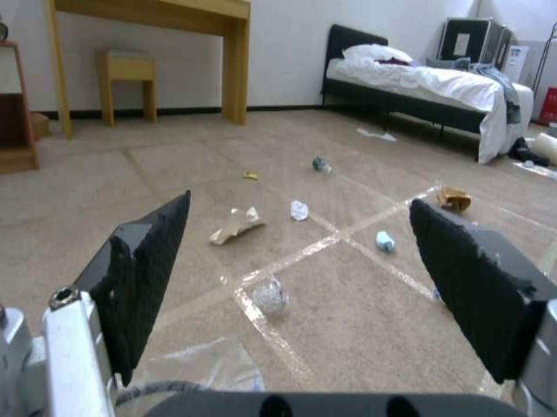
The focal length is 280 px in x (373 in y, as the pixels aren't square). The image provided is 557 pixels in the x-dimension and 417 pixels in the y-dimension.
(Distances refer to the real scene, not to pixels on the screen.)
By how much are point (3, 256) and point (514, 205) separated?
2526 millimetres

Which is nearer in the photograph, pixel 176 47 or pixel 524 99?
pixel 176 47

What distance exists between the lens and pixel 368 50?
141.95 inches

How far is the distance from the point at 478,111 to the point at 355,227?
79.52 inches

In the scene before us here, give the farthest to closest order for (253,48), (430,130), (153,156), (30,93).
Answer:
(430,130)
(253,48)
(30,93)
(153,156)

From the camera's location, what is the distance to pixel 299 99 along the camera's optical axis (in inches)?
140.82

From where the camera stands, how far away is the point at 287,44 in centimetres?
326.4

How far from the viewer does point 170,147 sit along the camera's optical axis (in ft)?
6.119

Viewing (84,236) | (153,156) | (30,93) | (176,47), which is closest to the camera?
(84,236)

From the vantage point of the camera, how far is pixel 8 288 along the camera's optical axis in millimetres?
773

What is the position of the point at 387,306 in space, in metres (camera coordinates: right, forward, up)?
(0.343, 0.896, -0.236)

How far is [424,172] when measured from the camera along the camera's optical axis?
6.861ft

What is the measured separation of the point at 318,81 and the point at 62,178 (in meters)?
3.083

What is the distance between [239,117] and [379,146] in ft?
4.257

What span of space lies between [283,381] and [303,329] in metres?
0.152

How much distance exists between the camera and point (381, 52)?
3588 mm

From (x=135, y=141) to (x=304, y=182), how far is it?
1.159 meters

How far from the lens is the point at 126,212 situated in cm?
115.7

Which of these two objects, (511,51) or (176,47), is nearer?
(176,47)

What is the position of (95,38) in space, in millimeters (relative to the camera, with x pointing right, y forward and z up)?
(-1391, 2110, 958)

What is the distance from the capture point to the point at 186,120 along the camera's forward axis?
2513 millimetres

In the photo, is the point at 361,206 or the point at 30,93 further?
the point at 30,93

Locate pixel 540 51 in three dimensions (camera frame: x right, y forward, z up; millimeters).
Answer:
(4782, 5167, 2142)
